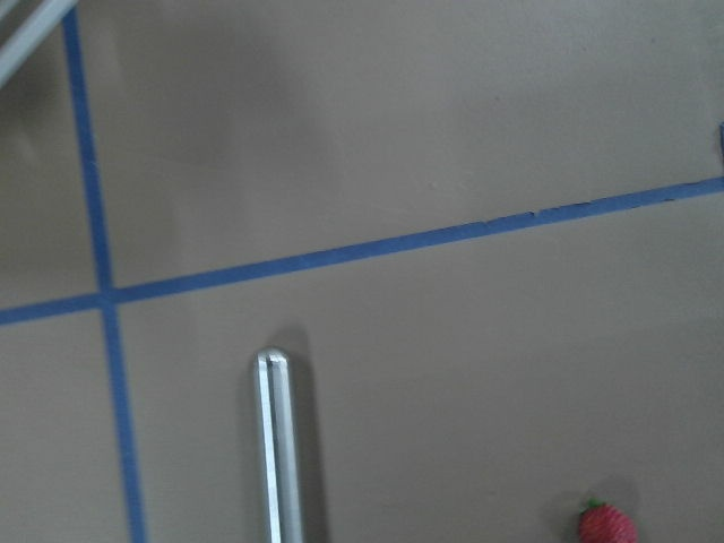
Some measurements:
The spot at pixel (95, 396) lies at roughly 0.311 m from the camera.
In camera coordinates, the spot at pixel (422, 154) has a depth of 0.331 m.
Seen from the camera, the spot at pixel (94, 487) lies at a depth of 0.306 m.
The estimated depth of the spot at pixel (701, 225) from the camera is 0.335 m.
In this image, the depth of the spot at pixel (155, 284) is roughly 0.318 m.
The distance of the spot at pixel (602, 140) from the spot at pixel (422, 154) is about 0.116 m.
